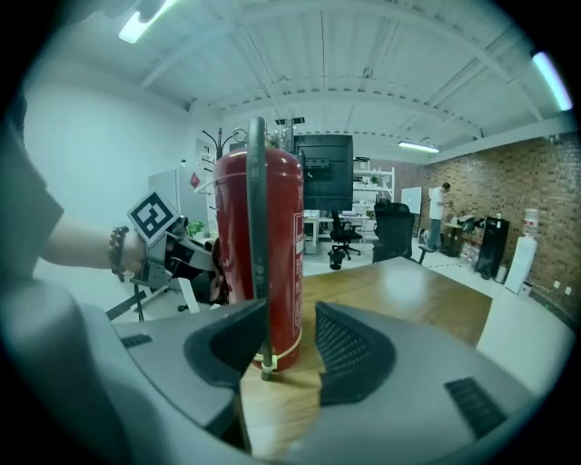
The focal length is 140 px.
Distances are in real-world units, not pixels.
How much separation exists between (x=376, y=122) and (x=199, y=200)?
3.71 metres

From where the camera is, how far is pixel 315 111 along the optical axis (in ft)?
7.17

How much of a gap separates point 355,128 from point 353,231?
255.1 centimetres

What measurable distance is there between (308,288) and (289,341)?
320 millimetres

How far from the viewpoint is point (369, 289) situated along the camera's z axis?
1.569 ft

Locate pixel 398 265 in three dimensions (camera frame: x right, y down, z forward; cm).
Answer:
(61.0, 20.1, 64.2)

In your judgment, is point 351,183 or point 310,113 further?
point 310,113

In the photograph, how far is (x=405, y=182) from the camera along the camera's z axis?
135.71 inches

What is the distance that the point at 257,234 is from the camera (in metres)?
0.10

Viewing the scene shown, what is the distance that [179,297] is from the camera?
1317 millimetres

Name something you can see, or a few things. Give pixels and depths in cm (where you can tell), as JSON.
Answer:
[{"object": "extinguisher", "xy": [278, 264], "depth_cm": 16.2}, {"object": "hose", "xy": [258, 227], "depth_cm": 10.1}, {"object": "counter", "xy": [417, 291]}]

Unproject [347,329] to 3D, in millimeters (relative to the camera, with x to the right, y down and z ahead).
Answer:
(34, 58, 67)

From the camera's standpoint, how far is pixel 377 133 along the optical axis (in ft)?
9.03

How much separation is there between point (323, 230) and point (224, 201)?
143.46 inches

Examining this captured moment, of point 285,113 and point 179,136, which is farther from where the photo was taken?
point 285,113

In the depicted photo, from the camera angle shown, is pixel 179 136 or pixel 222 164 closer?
pixel 222 164

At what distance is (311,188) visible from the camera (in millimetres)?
1146

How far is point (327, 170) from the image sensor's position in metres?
1.11
